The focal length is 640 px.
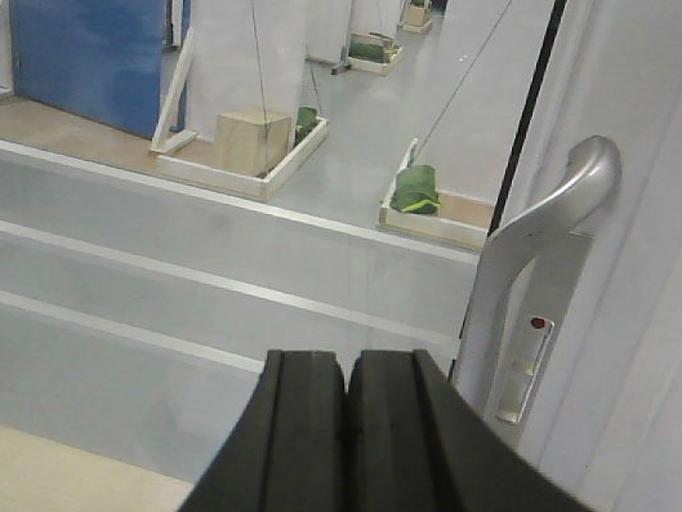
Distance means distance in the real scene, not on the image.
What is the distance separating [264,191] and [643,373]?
0.277 metres

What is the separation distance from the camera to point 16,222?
0.472 metres

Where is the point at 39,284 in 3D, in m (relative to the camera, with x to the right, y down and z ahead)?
(-0.228, 0.021, 0.490)

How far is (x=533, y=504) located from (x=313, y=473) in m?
0.027

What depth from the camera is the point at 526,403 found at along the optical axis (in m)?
0.448

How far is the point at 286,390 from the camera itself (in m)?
0.102

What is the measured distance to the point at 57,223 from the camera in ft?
1.525

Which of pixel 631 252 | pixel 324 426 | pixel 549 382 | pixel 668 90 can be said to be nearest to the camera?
pixel 324 426

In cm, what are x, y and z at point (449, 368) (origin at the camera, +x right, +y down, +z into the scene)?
(8.2, 8.5, 49.1)

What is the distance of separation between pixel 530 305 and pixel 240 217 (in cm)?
20.2

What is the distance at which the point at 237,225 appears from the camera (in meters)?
0.440

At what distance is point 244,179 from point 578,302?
0.234 m

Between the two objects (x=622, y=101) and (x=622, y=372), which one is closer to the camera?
(x=622, y=101)

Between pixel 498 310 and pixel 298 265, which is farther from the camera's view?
pixel 298 265

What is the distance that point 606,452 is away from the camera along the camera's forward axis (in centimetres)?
44.9

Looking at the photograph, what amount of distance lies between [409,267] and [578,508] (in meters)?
0.360

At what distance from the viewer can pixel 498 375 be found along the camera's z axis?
445 millimetres

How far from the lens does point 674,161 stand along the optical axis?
1.174 ft

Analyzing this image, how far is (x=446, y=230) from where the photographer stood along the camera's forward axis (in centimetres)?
42.8

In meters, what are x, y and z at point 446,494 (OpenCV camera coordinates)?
(0.013, 0.029, 0.080)

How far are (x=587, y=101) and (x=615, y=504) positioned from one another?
0.292 meters

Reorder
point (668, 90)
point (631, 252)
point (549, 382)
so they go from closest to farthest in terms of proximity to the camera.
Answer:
point (668, 90) < point (631, 252) < point (549, 382)

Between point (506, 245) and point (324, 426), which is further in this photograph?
point (506, 245)
